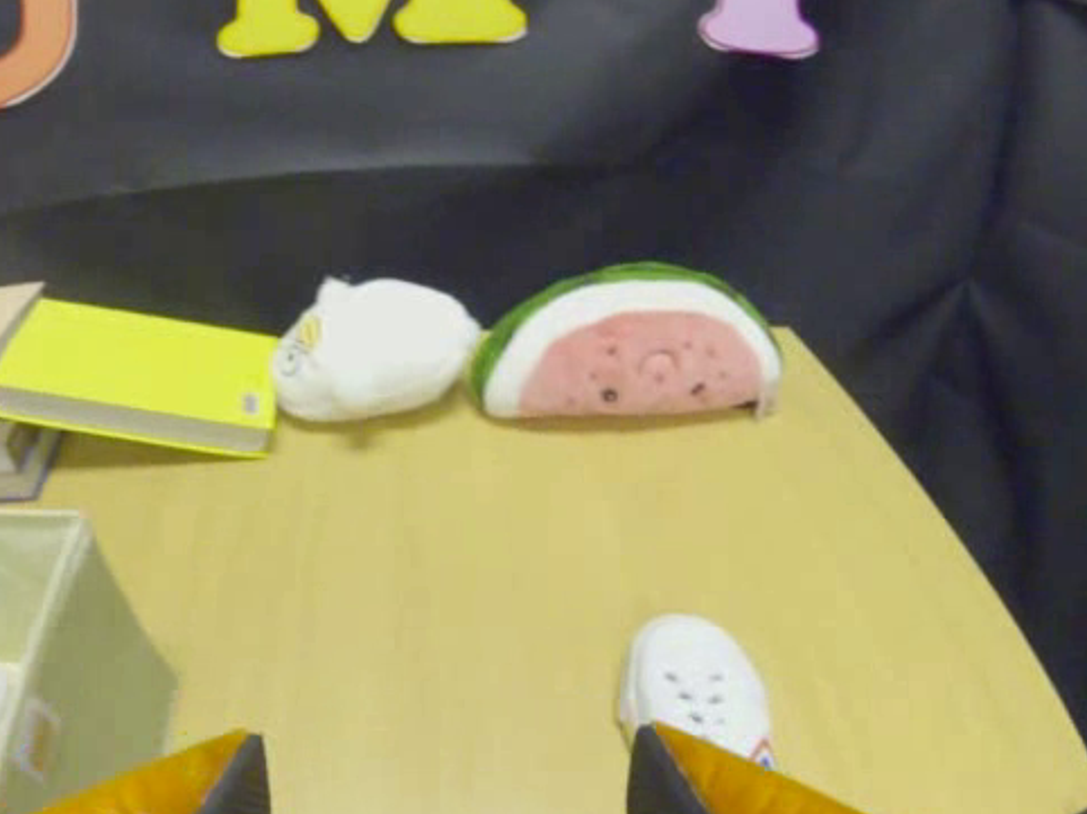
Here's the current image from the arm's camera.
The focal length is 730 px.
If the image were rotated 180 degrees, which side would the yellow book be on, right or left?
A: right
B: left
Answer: A: right
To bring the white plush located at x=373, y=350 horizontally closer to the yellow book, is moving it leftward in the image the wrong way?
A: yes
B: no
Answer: B: no
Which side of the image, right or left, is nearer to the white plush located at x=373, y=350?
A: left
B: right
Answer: A: left
